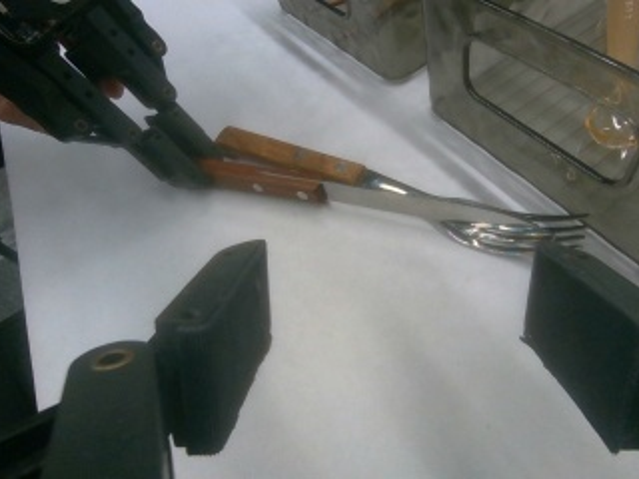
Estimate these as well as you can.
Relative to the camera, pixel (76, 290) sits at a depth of 9.3in.
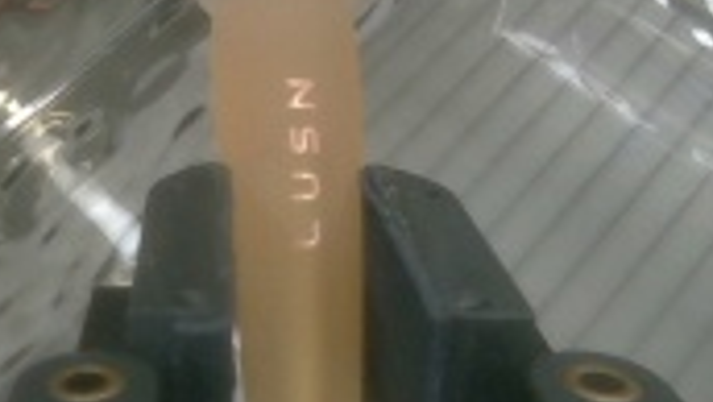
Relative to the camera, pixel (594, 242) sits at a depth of 8.9in.
